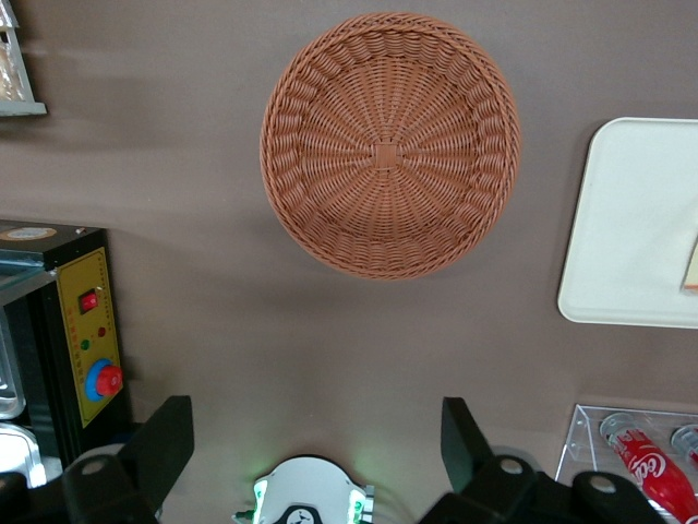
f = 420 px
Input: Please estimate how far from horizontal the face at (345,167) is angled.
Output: 1 degree
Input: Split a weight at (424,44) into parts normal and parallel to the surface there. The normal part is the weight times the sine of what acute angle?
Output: 28 degrees
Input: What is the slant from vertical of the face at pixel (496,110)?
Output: 25 degrees
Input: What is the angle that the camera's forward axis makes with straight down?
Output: 19 degrees
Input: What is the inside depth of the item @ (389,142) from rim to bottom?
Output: 5cm
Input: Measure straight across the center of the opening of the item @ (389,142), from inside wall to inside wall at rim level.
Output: 27cm
